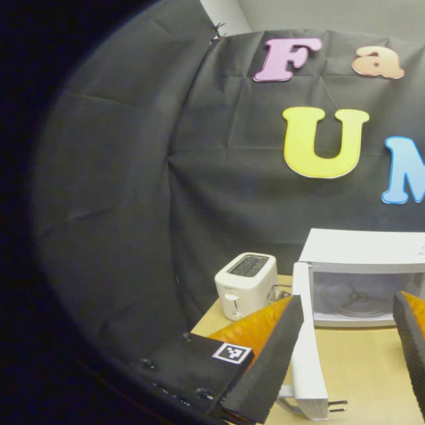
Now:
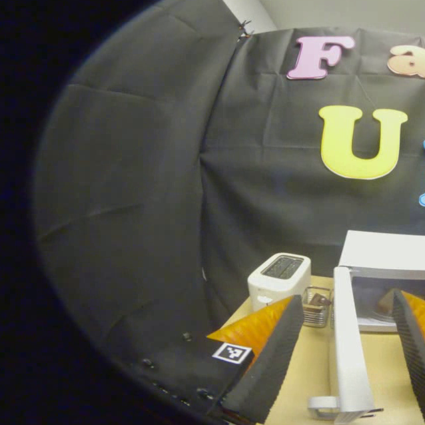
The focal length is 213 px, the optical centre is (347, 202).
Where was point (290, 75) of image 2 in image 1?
[256, 78]
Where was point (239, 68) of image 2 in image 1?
[208, 72]
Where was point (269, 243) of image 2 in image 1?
[235, 243]
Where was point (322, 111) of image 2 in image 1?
[285, 112]
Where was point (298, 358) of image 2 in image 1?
hidden
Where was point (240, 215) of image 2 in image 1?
[207, 216]
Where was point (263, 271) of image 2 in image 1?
[229, 270]
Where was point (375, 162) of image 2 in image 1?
[337, 161]
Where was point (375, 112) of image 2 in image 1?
[337, 113]
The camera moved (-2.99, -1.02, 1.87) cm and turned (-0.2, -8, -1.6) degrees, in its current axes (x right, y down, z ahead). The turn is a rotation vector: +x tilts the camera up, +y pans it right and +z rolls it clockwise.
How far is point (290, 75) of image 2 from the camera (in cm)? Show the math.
Match in image 1: (256, 78)
Lens distortion: too large to triangulate
Depth ~ 76.3 cm
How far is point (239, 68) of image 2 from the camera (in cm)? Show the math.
Match in image 1: (208, 72)
Lens distortion: too large to triangulate
Depth ~ 70.9 cm
